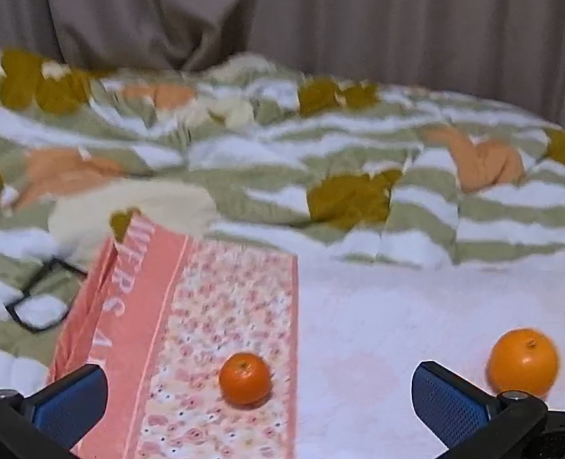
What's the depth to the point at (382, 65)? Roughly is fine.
143 centimetres
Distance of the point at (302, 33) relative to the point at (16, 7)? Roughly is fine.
90 centimetres
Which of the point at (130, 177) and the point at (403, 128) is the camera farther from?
the point at (403, 128)
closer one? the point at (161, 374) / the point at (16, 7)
the point at (161, 374)
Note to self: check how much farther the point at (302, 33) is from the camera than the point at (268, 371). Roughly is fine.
105 centimetres
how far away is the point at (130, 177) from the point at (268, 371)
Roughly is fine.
65 centimetres
